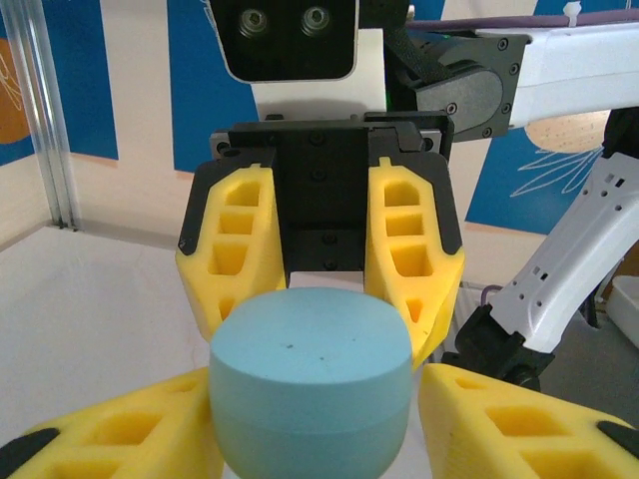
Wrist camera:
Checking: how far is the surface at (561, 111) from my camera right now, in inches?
10.2 inches.
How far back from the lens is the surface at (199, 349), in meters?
0.522 meters.
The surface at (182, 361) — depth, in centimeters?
50.2 centimeters.
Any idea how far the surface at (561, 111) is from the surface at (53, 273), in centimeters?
70.3 centimeters.
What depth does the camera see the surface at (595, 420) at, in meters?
0.064 meters.
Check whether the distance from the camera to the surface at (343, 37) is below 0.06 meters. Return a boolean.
False
